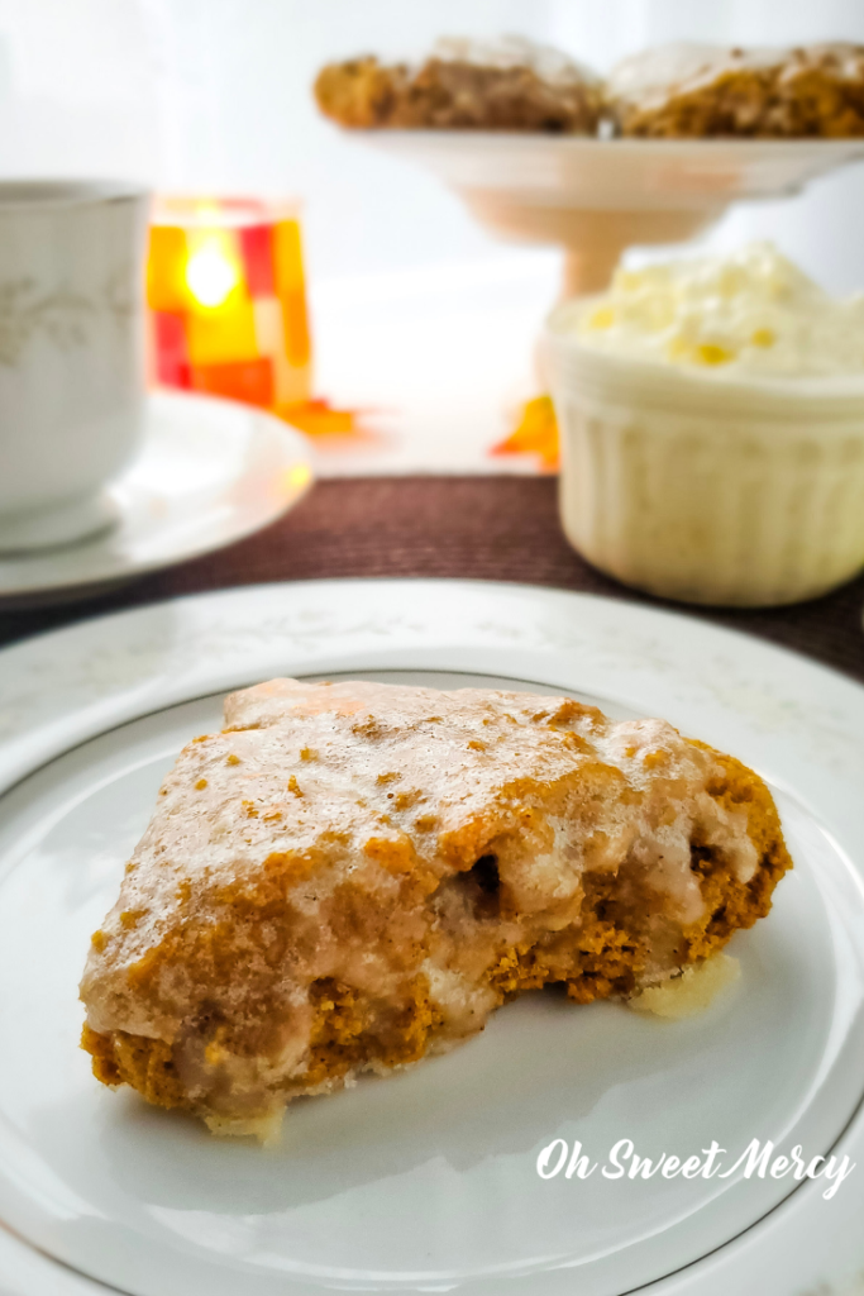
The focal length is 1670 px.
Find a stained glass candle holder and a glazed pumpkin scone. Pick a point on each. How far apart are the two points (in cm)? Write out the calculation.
Stained glass candle holder: at (228, 301), depth ~ 50.3 cm
Glazed pumpkin scone: at (407, 886), depth ~ 27.9 cm
Offset across the image ~ 15.5 cm
Depth offset = 50.3 - 27.9 = 22.4 cm
Total distance = sqrt(offset across the image**2 + depth offset**2) = sqrt(15.5**2 + 22.4**2) = 27.2 cm
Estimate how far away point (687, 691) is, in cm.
34.8
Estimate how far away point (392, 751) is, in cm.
29.8
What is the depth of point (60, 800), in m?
0.32
